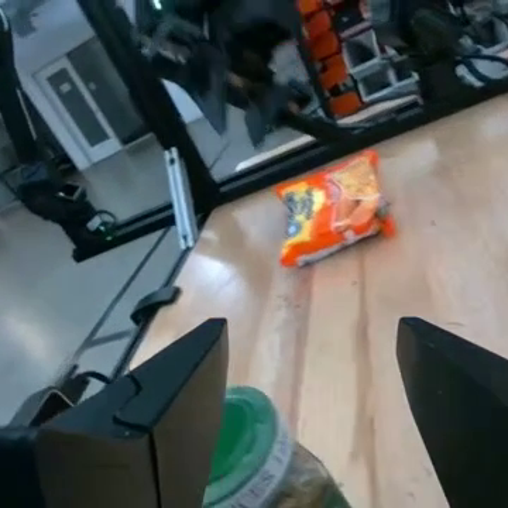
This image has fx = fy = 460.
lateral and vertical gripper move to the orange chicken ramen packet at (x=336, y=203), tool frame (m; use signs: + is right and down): (+0.053, +0.048)
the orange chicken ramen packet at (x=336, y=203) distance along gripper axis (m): 0.321
